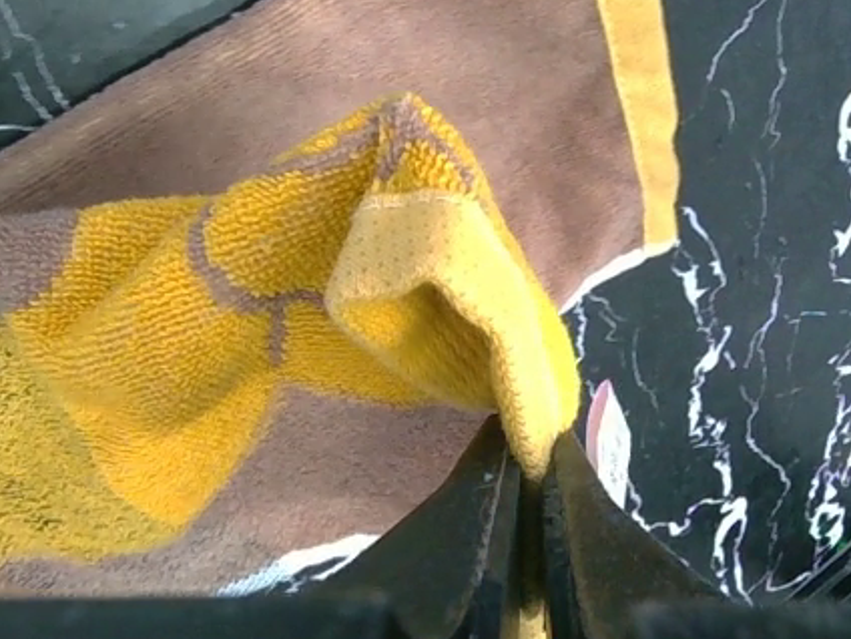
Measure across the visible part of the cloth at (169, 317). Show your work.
True size ≈ 11.3 cm
Edge pixels: (86, 104), (271, 575)
Size in the image = √((271 − 86)² + (575 − 104)²) = 506 px
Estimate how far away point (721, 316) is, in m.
0.336
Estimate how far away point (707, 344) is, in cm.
33.8
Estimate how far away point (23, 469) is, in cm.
15.9
